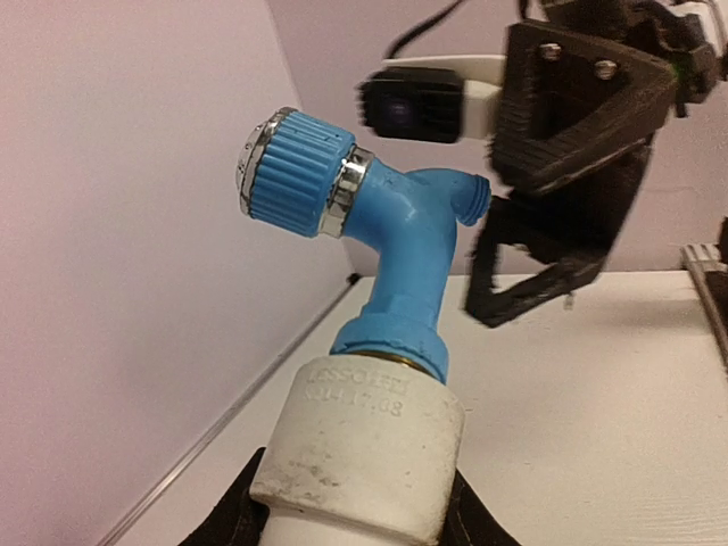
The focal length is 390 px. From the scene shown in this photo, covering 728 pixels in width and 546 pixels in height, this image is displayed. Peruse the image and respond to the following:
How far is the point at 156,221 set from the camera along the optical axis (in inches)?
21.47

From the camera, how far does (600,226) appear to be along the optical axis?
0.148 m

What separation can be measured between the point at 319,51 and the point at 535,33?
2.309 ft

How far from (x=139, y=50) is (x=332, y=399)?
0.671m

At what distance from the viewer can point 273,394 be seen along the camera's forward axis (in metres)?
0.607

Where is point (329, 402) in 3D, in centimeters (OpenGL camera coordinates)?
(-0.5, -2.5, -6.9)

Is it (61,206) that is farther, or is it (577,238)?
(61,206)

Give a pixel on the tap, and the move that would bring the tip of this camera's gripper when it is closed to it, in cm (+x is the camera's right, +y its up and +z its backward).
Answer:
[404, 267], offset (1.3, 5.1, -0.6)

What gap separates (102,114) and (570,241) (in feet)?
1.963

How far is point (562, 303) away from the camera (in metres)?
0.588

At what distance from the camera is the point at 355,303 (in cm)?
80.9

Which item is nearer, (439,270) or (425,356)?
(425,356)

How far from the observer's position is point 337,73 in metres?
0.722

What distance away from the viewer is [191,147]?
60.2 centimetres

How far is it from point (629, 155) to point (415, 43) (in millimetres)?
621

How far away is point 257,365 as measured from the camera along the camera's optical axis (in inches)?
27.75

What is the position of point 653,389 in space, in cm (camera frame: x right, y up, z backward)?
(37.2, -15.3, -36.5)

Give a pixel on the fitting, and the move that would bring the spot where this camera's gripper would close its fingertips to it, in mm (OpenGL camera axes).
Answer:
[363,439], offset (1, 21, 30)

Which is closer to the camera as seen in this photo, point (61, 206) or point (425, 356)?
point (425, 356)
